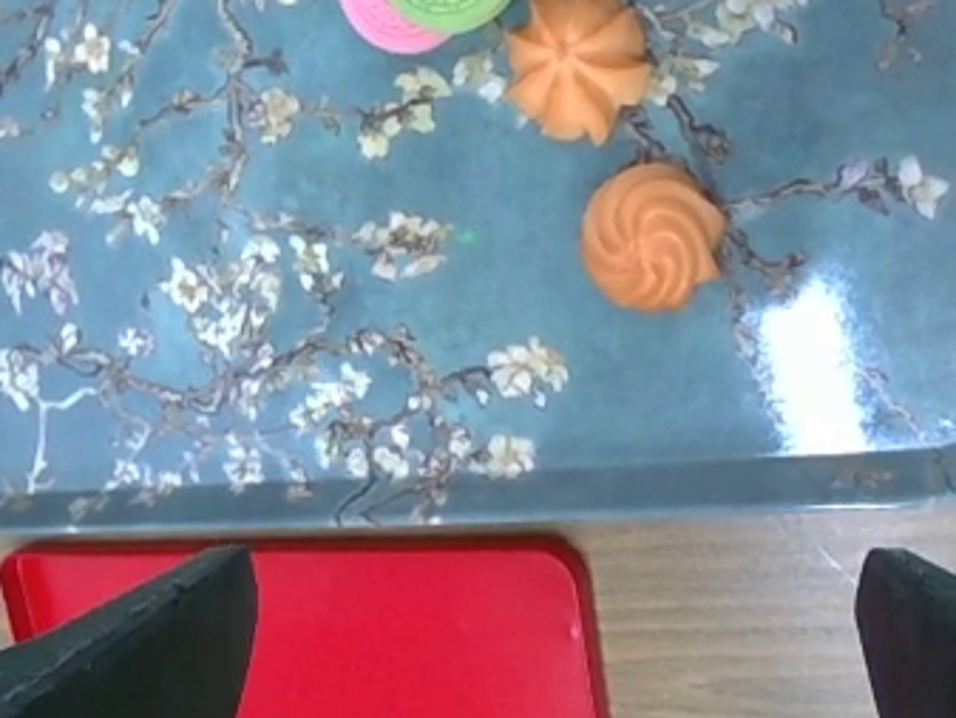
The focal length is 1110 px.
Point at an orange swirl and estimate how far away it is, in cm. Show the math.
Location: (651, 236)
Edge pixels: (653, 163), (653, 310)
Size in the image = 310 - 163 = 147 px
True size ≈ 4.1 cm
Distance = focal length × true size / size in the image = 1110 × 4.1 / 147 = 31.0 cm
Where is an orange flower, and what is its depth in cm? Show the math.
Location: (574, 58)
Edge pixels: (512, 62), (651, 62)
Size in the image = 651 - 512 = 139 px
True size ≈ 3.9 cm
Distance = focal length × true size / size in the image = 1110 × 3.9 / 139 = 31.1 cm
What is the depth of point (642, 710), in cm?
36.1
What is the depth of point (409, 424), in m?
0.361
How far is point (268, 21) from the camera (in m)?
0.344
